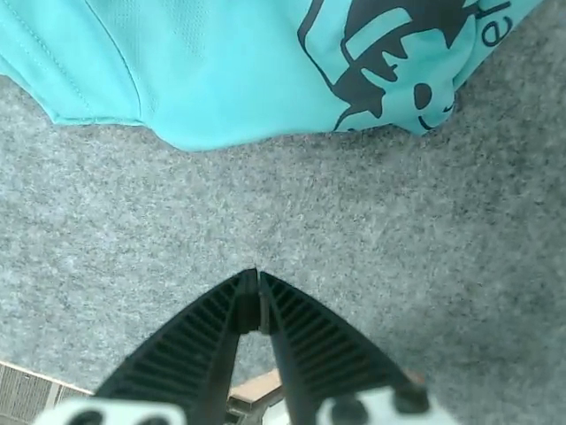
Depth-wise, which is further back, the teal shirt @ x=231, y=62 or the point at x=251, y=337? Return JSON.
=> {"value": "point at x=251, y=337"}
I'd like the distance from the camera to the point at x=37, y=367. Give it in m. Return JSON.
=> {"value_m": 0.246}
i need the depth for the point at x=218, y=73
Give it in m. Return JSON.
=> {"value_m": 0.162}
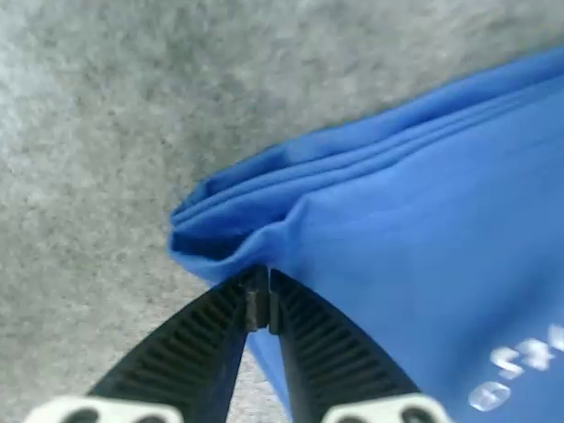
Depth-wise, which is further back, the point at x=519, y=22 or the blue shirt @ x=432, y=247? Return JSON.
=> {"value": "blue shirt @ x=432, y=247"}
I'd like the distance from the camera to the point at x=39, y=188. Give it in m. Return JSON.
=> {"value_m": 0.139}
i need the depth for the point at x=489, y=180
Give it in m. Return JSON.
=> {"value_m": 0.115}
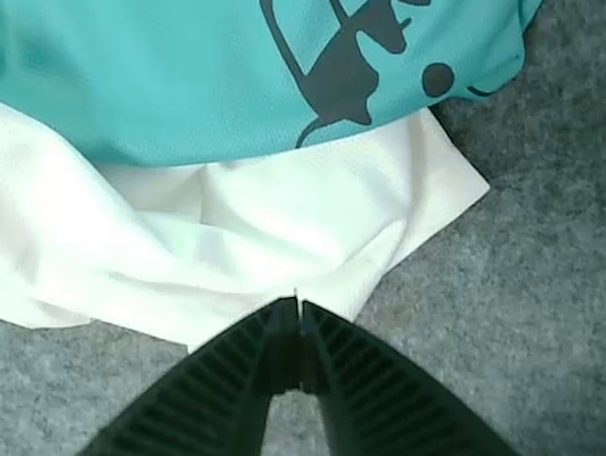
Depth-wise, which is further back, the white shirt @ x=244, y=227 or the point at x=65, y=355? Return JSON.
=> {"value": "point at x=65, y=355"}
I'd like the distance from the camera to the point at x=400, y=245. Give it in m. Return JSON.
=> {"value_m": 0.198}
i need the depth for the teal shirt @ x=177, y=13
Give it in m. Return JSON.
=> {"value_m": 0.173}
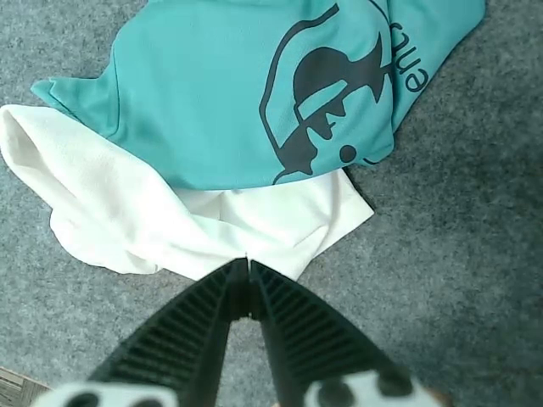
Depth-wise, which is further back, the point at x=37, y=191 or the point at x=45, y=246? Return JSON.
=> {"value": "point at x=45, y=246"}
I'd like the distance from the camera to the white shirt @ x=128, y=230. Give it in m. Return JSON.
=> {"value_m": 0.207}
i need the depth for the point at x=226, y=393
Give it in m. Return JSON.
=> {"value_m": 0.260}
